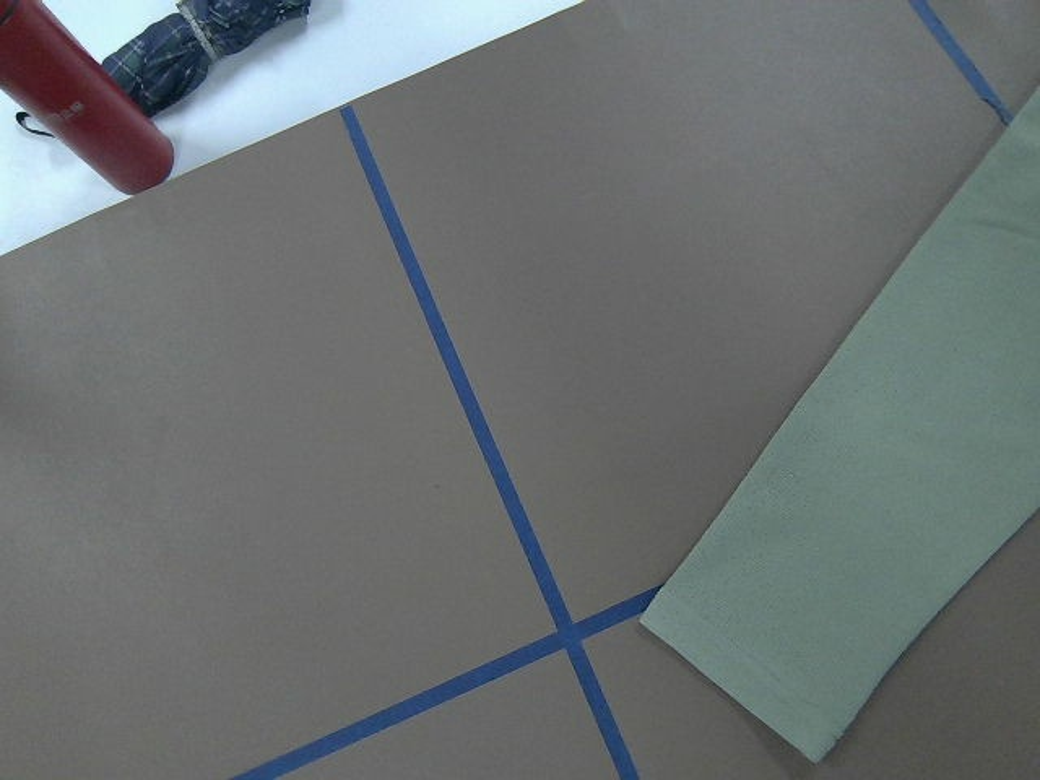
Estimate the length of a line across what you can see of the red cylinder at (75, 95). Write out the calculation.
True size: about 6.0 cm
Edge pixels: (44, 124), (103, 70)
Apparent size = sqrt((103 - 44)^2 + (124 - 70)^2) = 80 px
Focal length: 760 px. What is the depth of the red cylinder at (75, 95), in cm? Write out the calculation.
Depth = focal length * true size / apparent size = 760 * 6.0 / 80 = 57.0 cm
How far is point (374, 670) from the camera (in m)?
0.45
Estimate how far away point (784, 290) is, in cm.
48.3
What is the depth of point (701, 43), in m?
0.54
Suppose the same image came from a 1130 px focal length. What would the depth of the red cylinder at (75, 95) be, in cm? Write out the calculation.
Depth = focal length * true size / apparent size = 1130 * 6.0 / 80 = 84.8 cm
